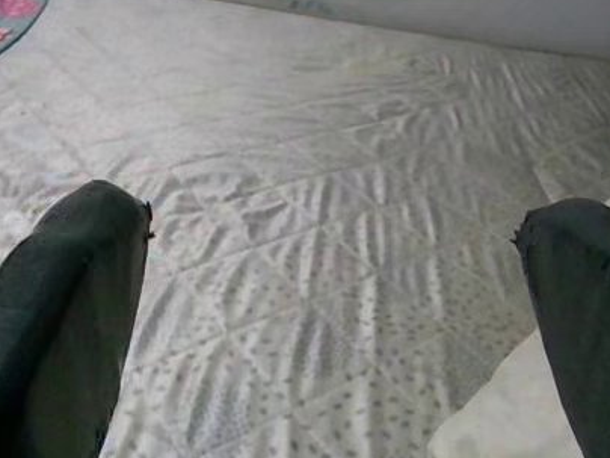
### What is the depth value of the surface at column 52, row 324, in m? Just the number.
0.063

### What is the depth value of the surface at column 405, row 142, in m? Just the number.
0.940

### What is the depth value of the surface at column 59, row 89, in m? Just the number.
0.927

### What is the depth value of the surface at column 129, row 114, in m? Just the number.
0.893

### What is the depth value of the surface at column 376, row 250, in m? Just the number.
0.714

